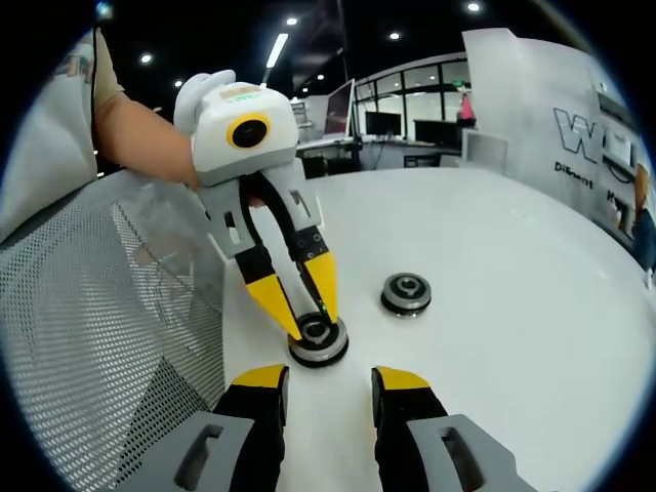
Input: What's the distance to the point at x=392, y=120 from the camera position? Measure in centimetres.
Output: 217.6 centimetres
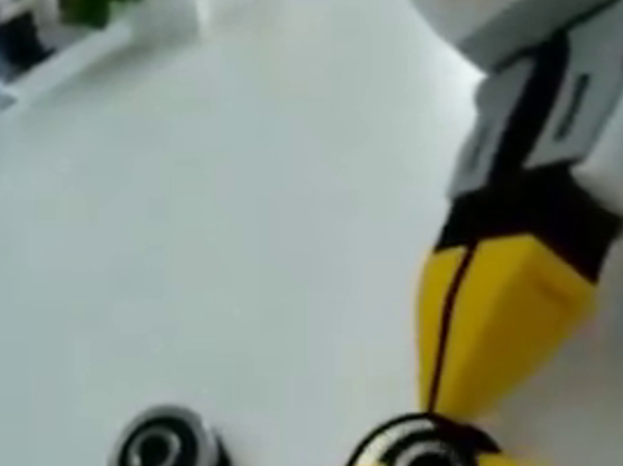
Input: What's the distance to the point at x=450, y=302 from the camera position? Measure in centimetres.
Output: 12.7 centimetres
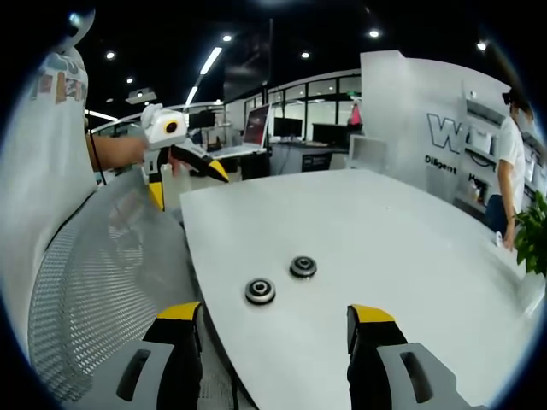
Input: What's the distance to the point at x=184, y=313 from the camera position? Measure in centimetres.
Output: 8.3 centimetres
